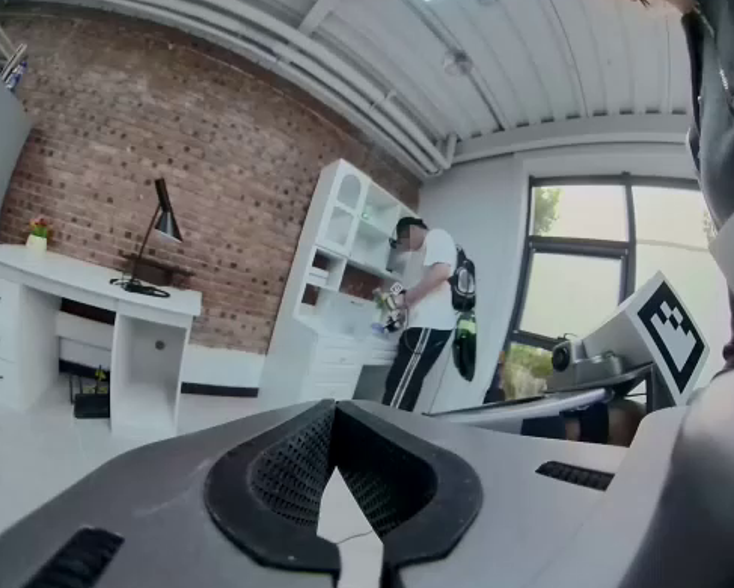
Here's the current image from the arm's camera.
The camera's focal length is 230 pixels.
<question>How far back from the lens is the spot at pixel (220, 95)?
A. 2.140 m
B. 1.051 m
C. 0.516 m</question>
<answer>B</answer>
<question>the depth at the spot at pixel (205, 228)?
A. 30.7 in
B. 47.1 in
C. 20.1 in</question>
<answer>B</answer>
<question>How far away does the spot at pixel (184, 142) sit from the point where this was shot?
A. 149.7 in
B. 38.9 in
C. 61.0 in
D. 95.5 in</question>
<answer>B</answer>
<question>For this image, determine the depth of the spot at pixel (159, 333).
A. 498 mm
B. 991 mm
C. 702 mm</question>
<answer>B</answer>
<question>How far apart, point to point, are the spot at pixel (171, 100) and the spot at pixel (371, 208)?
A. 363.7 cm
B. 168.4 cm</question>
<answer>B</answer>
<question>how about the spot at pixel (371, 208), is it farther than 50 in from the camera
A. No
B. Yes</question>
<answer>B</answer>
